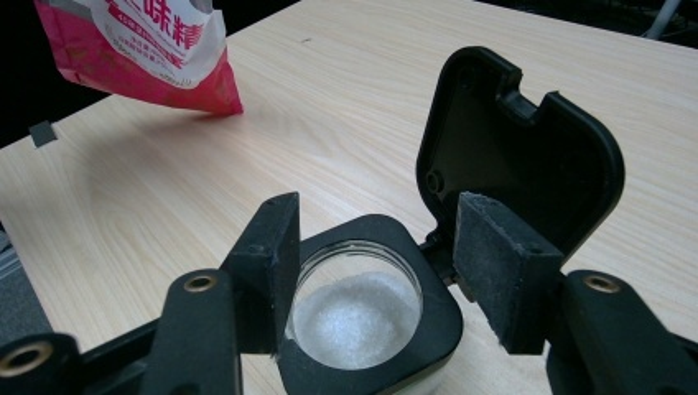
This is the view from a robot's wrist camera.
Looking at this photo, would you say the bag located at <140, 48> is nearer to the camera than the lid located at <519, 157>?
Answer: no
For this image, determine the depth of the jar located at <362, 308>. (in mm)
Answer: around 167 mm
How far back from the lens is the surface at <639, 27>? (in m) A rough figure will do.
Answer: around 1.45 m
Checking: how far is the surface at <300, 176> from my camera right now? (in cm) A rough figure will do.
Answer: around 31 cm
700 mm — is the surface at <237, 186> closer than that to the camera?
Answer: yes
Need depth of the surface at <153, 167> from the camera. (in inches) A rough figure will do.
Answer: around 13 in
